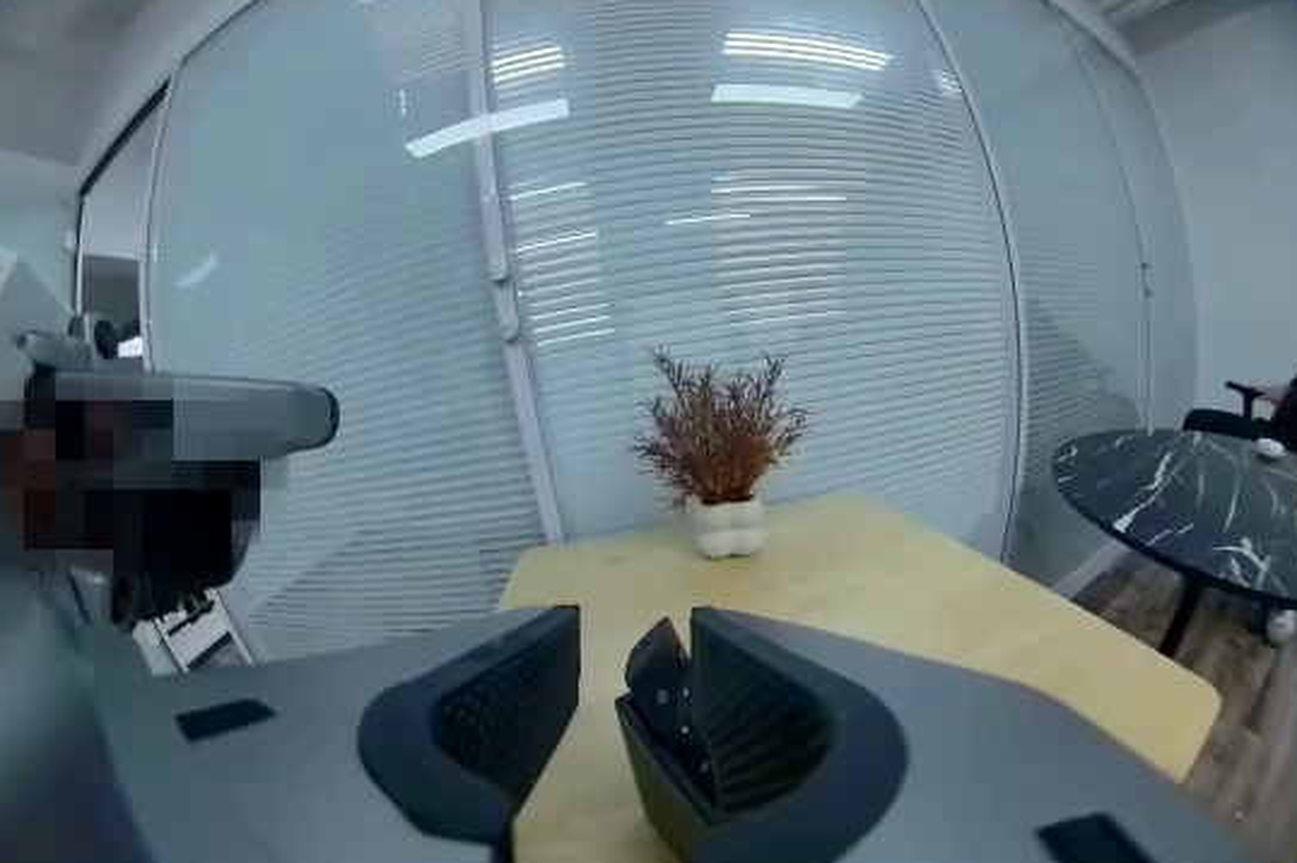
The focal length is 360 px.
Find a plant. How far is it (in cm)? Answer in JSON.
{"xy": [722, 430], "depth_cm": 44.4}
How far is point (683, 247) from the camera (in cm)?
56.6
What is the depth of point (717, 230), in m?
0.562
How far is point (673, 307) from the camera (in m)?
0.583
